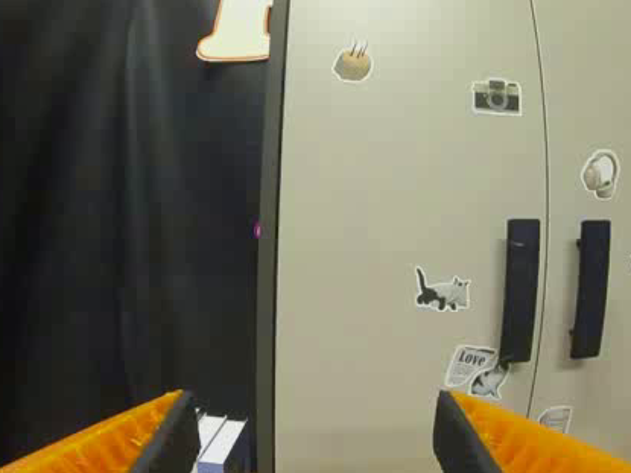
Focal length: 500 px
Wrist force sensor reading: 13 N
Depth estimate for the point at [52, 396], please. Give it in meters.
0.701 m
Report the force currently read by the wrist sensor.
The wrist force sensor reads 13 N.
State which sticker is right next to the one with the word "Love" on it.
A black-and-white animal sticker, which looks like a cat, is right next to the "Love" sticker.
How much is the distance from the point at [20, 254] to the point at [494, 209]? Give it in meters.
0.644 m
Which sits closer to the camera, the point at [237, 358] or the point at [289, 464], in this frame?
the point at [289, 464]
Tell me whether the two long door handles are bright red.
No, the two long door handles are not bright red.
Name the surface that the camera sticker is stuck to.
A pale beige door
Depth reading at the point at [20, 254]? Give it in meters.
0.634 m
